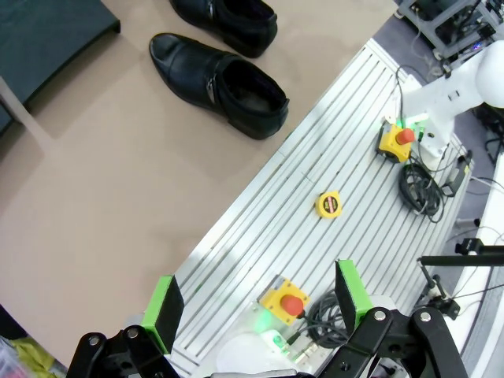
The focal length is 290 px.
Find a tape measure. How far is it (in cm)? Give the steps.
Pixel: (328, 205)
Endpoints: (325, 192), (330, 218)
Size in the image = sqrt((330 - 325)**2 + (218 - 192)**2) = 26 px
Physical size ~ 6.1 cm
Distance from the camera = focal length * physical size / size in the image = 290 * 6.1 / 26 = 68.0 cm
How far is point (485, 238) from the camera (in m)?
0.678
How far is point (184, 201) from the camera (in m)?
0.441
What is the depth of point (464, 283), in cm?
64.6
